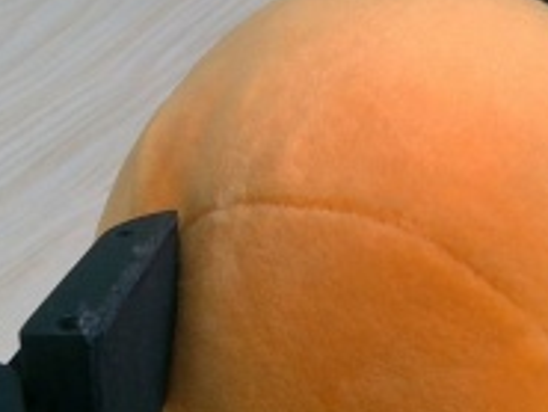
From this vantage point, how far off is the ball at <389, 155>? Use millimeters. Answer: 79 millimetres.
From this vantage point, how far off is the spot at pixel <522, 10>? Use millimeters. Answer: 91 millimetres.
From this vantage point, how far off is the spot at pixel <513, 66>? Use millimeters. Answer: 84 millimetres.
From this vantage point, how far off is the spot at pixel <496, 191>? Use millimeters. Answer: 77 millimetres.
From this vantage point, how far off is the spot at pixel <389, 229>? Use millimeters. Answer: 77 millimetres.
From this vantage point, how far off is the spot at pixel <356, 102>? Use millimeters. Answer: 82 millimetres.
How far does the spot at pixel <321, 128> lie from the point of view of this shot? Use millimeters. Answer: 82 millimetres.
